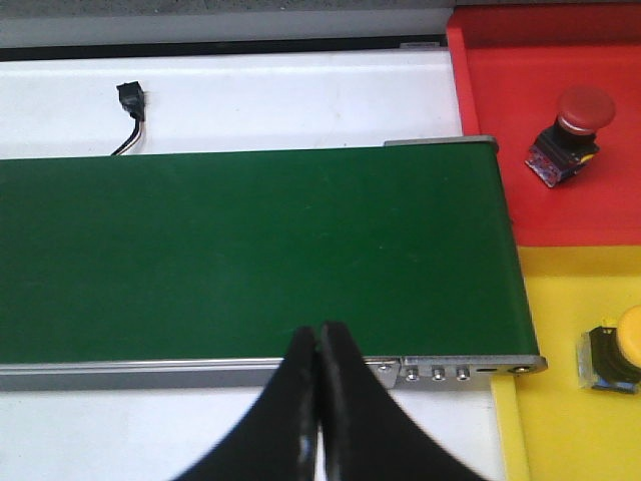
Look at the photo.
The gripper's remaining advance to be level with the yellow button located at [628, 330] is 13.8 cm.
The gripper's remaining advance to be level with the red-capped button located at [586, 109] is 25.5 cm.
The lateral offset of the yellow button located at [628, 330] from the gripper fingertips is 16.6 cm right.
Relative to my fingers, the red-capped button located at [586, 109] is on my right.
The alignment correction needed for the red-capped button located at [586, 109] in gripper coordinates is 18.1 cm right and 2.7 cm up.
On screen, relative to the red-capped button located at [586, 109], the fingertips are lower.
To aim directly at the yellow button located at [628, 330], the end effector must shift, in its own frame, down.
